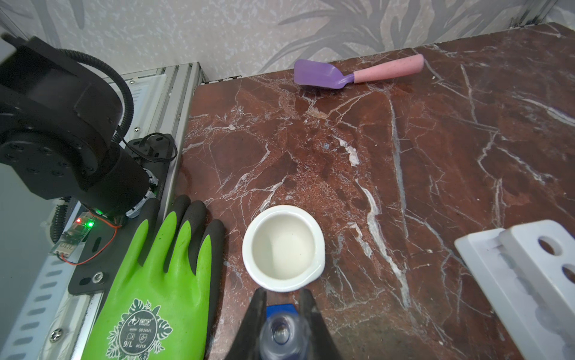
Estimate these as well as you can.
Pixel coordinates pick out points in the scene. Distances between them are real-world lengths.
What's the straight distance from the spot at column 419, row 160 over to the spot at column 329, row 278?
17.8cm.
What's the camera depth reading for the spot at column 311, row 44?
44.5cm.
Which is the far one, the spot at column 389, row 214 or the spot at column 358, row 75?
The spot at column 358, row 75.
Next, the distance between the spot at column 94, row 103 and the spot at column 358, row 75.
34.4cm.
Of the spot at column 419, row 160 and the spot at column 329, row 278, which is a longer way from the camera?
The spot at column 419, row 160.
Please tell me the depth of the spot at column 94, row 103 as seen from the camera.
16.2cm.
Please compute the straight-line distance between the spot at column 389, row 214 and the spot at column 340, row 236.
5.8cm.
